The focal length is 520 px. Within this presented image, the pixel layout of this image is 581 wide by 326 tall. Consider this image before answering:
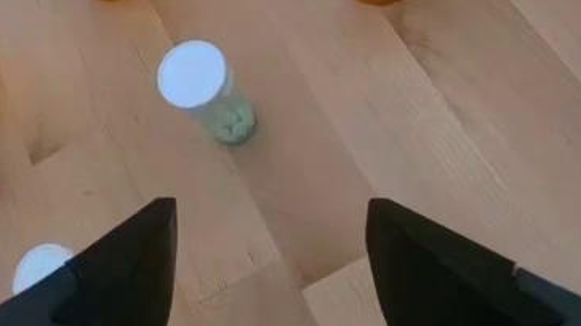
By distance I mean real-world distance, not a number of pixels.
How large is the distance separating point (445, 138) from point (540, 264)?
5.9 centimetres

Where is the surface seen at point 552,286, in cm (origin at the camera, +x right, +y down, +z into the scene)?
(3.4, 1.6, 7.4)

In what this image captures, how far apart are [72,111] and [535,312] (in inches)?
9.48

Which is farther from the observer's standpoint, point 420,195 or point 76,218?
point 76,218

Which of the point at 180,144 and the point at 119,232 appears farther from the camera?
the point at 180,144

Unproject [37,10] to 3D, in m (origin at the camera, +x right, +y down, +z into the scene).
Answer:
(-0.143, -0.086, 0.272)

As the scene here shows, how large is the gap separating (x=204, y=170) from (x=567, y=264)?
0.150 metres

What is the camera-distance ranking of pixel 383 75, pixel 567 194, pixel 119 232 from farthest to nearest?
pixel 383 75 → pixel 567 194 → pixel 119 232

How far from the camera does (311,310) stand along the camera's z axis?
221mm

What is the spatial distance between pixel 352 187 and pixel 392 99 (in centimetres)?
4.3

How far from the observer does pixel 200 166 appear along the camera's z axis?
0.788 feet

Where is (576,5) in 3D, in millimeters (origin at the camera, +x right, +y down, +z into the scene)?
(120, -67, 230)

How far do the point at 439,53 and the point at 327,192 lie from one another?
0.258 ft

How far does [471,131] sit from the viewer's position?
226mm

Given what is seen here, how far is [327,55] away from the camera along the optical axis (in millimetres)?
242

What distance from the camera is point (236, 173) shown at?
237mm

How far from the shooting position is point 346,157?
23.2cm

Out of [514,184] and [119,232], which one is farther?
[514,184]

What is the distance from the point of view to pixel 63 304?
2.37 inches

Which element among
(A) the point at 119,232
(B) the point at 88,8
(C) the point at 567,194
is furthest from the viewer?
(B) the point at 88,8

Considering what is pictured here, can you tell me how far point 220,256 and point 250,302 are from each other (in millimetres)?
24

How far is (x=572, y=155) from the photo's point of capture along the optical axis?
219mm

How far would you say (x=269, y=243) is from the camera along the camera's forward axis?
0.750 feet
